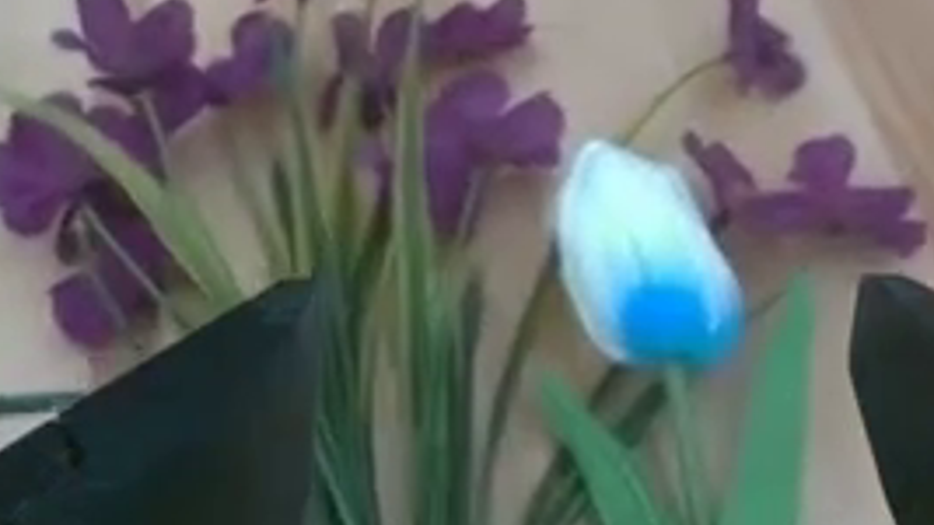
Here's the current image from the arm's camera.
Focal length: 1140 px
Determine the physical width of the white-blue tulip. 30 mm
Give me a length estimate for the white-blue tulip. 51 mm
